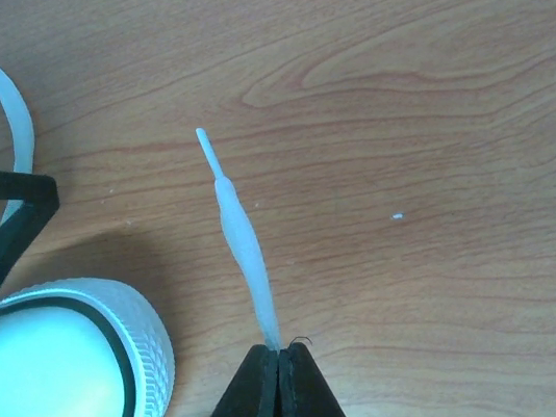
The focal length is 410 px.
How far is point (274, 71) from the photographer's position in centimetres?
17.6

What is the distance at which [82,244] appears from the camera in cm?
18.4

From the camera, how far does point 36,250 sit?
18.7 centimetres

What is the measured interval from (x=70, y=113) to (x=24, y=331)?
10.0 cm

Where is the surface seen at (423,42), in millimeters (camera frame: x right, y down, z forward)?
(59, -68, 167)

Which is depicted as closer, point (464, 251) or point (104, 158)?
point (464, 251)

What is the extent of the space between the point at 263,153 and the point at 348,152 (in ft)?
0.116

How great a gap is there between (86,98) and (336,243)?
132 millimetres

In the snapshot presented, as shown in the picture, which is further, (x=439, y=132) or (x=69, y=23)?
(x=69, y=23)

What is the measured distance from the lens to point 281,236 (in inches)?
6.71

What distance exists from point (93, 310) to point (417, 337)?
12.3 centimetres

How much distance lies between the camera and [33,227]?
6.20 inches

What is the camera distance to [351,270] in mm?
165

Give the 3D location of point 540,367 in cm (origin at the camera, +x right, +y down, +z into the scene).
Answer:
(9.9, 6.0, 15.2)

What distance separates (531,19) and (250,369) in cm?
17.2

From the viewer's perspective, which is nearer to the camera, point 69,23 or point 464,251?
point 464,251

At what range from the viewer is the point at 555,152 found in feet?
0.515

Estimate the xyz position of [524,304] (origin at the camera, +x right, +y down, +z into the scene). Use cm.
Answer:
(9.4, 3.7, 15.5)

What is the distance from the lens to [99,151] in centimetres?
18.6

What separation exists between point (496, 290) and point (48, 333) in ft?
0.546

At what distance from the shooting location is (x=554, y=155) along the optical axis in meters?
0.157
